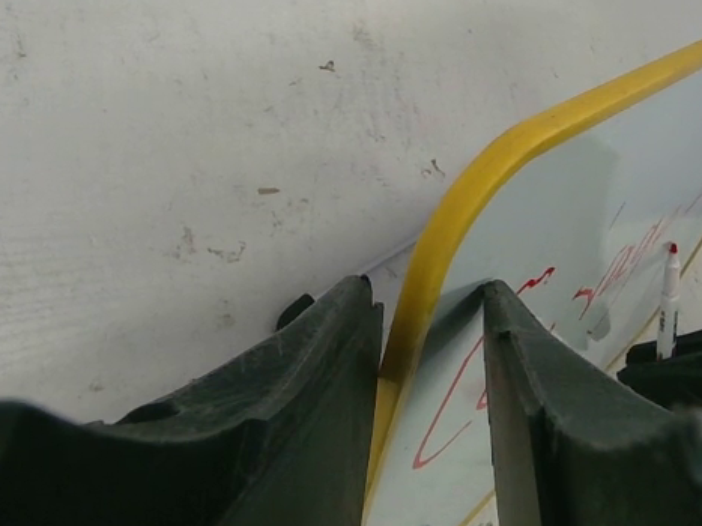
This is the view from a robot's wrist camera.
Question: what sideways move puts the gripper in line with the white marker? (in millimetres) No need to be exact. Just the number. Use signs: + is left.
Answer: -135

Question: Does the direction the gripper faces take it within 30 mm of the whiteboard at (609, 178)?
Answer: no

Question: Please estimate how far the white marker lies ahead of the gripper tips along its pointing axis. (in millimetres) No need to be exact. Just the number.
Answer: 112

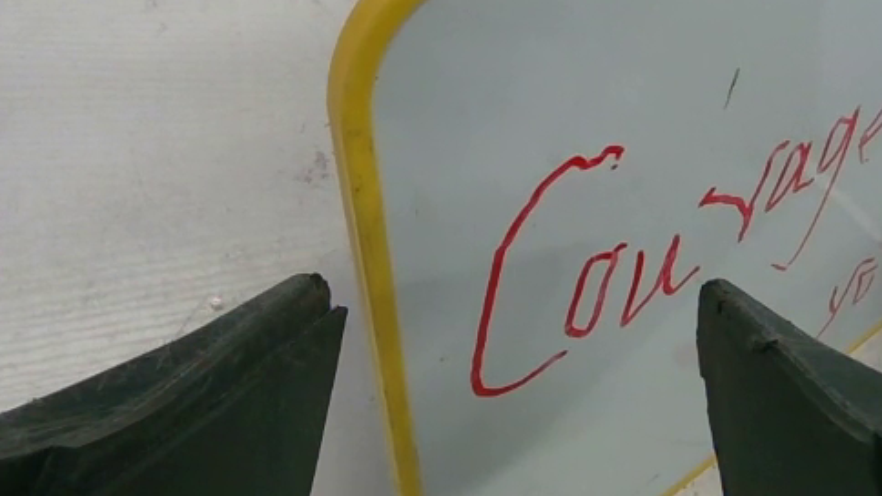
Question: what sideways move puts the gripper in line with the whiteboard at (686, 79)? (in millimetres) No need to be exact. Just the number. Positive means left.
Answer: -39

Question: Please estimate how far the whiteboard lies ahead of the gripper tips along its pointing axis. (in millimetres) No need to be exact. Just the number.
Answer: 57

